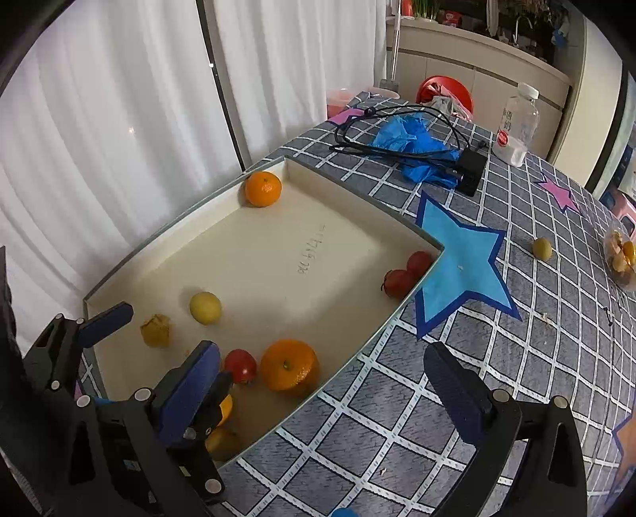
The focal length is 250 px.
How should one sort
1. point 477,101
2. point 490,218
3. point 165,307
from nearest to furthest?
point 165,307, point 490,218, point 477,101

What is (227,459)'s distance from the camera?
0.363 feet

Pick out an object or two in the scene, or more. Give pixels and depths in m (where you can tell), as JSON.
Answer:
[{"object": "red tomato", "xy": [240, 366], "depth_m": 0.147}, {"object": "small yellow fruit", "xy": [541, 248]}, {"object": "shallow cream tray", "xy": [358, 199], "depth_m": 0.219}, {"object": "yellow-green fruit", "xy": [205, 307], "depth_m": 0.170}, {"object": "bottle", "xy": [518, 123]}, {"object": "orange", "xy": [263, 189], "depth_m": 0.238}]

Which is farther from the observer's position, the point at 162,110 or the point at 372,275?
the point at 162,110

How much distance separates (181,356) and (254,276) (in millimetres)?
94

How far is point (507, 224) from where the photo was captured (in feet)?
0.756

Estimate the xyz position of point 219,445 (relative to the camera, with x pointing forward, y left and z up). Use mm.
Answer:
(116, 63, -109)

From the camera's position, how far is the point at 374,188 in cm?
27.2

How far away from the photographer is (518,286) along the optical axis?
0.185 metres

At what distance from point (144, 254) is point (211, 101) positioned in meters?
0.477

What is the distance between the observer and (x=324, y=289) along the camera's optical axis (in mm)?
197

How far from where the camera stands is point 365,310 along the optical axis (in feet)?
0.606

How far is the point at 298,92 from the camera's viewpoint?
2.182ft

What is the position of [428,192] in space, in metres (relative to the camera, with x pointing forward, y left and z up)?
(0.263, -0.130, 0.095)

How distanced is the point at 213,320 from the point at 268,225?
11.1cm

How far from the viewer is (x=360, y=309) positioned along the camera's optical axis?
185 mm

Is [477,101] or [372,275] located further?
[477,101]

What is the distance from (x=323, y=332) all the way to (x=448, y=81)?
1.336 meters
